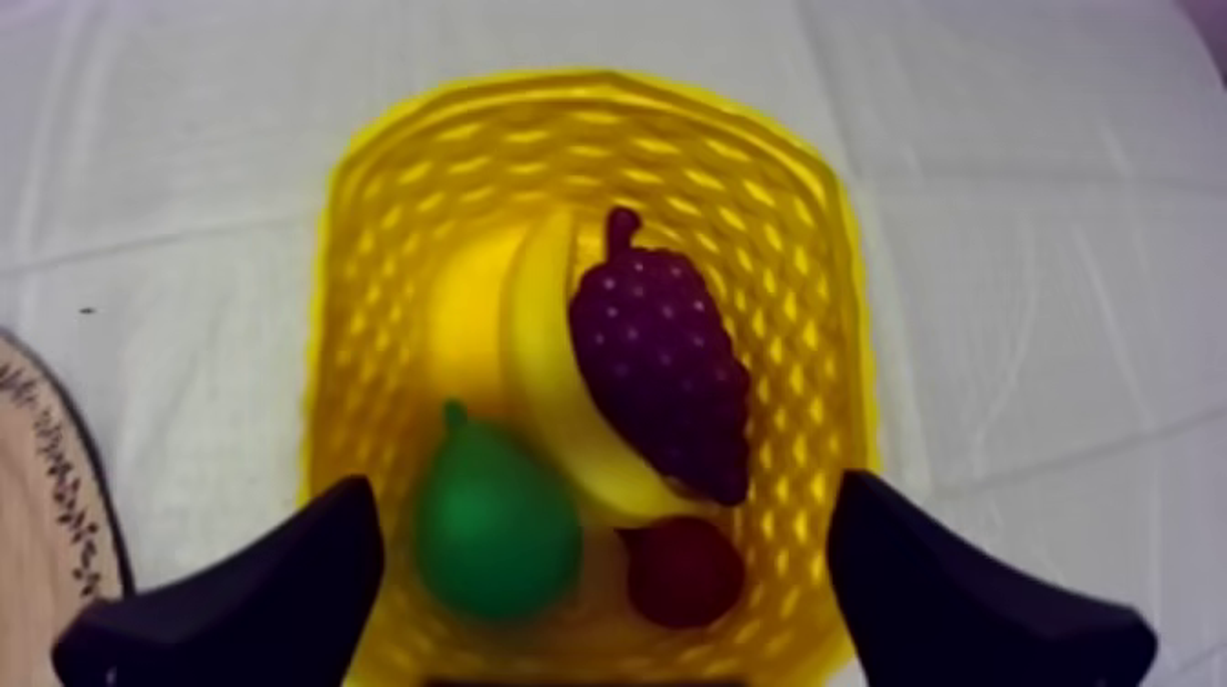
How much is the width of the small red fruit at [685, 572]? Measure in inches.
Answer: 1.8 in
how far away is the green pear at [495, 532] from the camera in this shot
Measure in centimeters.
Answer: 23.4 cm
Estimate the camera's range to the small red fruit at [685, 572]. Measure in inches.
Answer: 10.1 in
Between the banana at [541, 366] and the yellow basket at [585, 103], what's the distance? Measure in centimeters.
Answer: 10.2 cm
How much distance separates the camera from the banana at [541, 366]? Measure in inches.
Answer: 10.9 in
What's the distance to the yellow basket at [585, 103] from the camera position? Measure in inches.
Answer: 9.7 in
